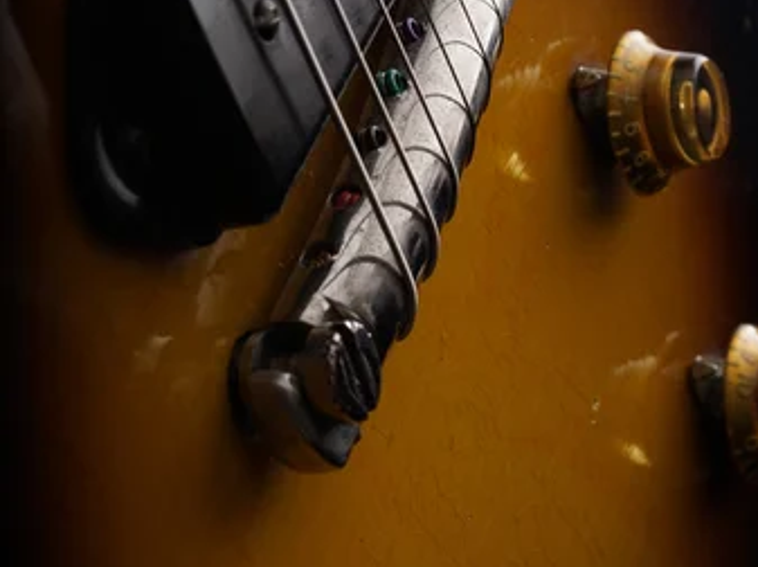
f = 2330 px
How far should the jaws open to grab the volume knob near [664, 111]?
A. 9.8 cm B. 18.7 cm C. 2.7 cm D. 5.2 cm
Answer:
C.
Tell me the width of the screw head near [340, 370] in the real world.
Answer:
1.3 cm.
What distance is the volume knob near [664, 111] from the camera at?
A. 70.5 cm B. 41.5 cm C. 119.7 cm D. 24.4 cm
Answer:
B.
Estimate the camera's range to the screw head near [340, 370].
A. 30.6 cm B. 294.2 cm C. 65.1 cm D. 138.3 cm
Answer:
A.
